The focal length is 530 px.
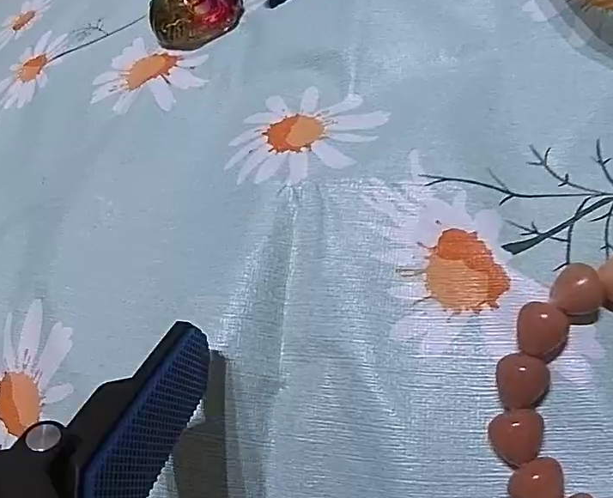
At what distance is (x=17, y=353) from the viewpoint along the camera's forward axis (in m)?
0.16

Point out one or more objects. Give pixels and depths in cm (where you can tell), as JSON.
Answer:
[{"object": "orange heart-bead bracelet", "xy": [531, 382]}, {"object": "red-green brooch", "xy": [192, 5], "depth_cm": 22.4}]

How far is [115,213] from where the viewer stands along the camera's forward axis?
0.588 ft

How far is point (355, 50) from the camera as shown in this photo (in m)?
0.19

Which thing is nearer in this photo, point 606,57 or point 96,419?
point 96,419

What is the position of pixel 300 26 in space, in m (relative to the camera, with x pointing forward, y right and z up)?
(0.208, -0.005, 0.092)

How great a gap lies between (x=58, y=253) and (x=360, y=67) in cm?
12.9

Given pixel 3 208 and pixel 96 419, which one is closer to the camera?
pixel 96 419

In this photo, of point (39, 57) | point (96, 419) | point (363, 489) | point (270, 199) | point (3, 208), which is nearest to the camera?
point (96, 419)

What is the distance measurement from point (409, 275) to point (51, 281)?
0.406ft

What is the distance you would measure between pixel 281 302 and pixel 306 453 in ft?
0.13

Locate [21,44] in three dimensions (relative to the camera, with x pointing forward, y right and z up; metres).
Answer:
(0.304, -0.202, 0.127)

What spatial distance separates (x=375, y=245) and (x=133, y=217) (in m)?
0.09

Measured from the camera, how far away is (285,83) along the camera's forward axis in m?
0.19

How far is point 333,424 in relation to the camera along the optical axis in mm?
121

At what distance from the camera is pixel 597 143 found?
13.8 cm

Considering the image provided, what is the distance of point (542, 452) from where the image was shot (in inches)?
4.05

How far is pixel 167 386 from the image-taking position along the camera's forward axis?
0.339 feet
